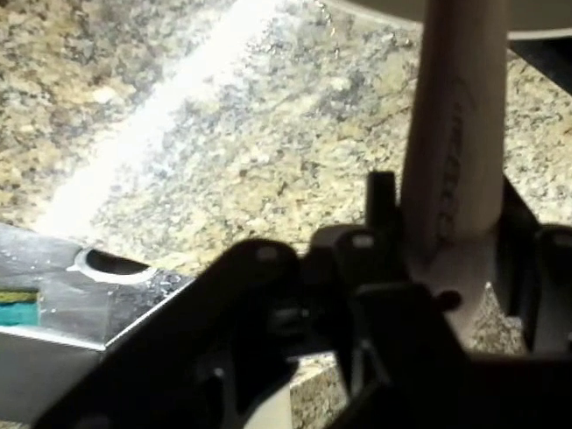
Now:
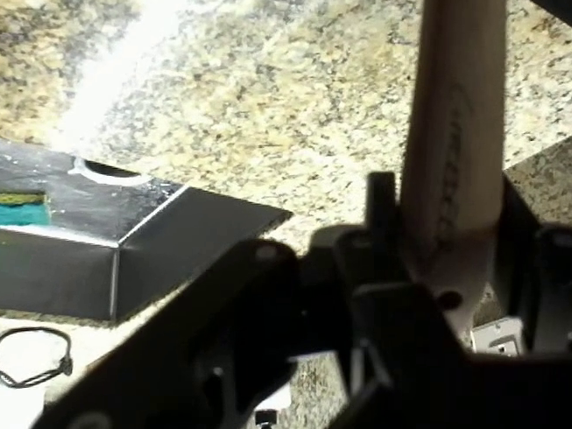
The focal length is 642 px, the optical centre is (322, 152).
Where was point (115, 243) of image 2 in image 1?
[102, 346]
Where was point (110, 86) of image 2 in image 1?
[156, 180]
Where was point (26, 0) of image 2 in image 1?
[95, 95]
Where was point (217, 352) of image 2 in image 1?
on the gripper
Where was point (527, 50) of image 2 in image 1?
[558, 152]
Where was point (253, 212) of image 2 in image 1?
hidden
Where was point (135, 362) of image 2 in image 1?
on the gripper
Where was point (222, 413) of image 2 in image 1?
on the gripper
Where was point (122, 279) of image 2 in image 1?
hidden
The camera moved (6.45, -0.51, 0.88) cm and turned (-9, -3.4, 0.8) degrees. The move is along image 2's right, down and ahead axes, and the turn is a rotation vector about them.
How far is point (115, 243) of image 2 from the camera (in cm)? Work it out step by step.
In image 1: (102, 346)
Lens distortion: small
Corrected for the turn = (102, 346) rotated by (9, 3.4, -0.8) degrees = (152, 240)
Parallax in x = 152 − 115 = 37 px
Pixels from centre = 152 − 322 = -170 px
Depth = (focal length × move right − pixels from centre × move ahead) ÷ parallax = (642 × 6.45 − (-170) × 0.88) ÷ 37 = (4140.9 − (-149.6)) ÷ 37 = 4290.5 ÷ 37 = 116.0 cm
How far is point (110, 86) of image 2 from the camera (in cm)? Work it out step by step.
In image 1: (156, 180)
Lens distortion: small
Corrected for the turn = (156, 180) rotated by (9, 3.4, -0.8) degrees = (195, 81)
Parallax in x = 195 − 110 = 85 px
Pixels from centre = 195 − 322 = -127 px
Depth = (focal length × move right − pixels from centre × move ahead) ÷ parallax = (642 × 6.45 − (-127) × 0.88) ÷ 85 = (4140.9 − (-111.76)) ÷ 85 = 4252.66 ÷ 85 = 50.0 cm
